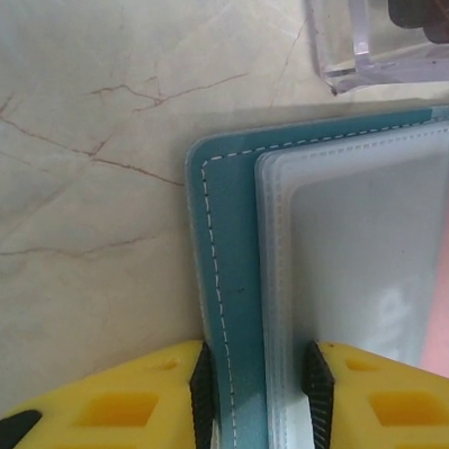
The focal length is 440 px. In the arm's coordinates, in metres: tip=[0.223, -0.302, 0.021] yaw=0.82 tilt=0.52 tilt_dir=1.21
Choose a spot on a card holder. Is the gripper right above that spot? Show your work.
Card holder: pixel (231, 263)
Going straight down, the gripper lands at: (262, 364)
Gap right in the image ~ -0.006 m
Gap up in the image ~ 0.024 m
Image right, in the arm's axes = (cos(yaw), sin(yaw)) = (cos(0.82), sin(0.82)) = (0.682, 0.731)
Image up, in the arm's axes = (-sin(yaw), cos(yaw)) = (-0.731, 0.682)
Move = gap right * image right + gap up * image up = -0.006 * (0.682, 0.731) + 0.024 * (-0.731, 0.682) = (-0.022, 0.012) m
New position = tip + move = (0.223, -0.302) + (-0.022, 0.012) = (0.201, -0.290) m
Distance to move = sqrt((-0.022)**2 + 0.012**2) = 0.025 m
Lined up (within 0.02 m)? 0.025 >= 0.02, so no
